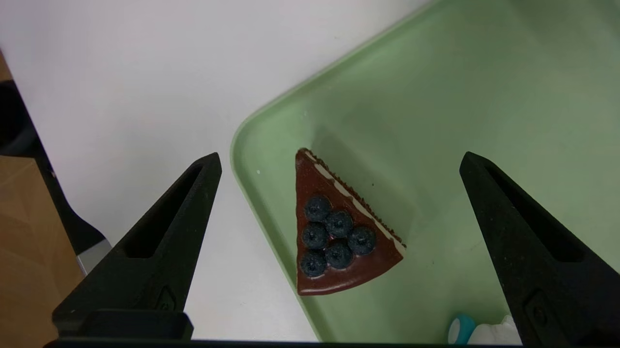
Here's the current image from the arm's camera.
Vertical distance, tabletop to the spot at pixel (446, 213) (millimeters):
0
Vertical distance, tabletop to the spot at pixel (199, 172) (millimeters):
142
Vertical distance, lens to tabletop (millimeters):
236
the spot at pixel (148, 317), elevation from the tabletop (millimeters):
186
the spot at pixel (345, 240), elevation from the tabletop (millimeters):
48
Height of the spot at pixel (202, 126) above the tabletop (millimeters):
0
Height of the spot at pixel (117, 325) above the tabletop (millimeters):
188
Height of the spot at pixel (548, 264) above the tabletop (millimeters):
156
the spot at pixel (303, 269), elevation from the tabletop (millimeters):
51
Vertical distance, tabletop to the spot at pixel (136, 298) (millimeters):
181
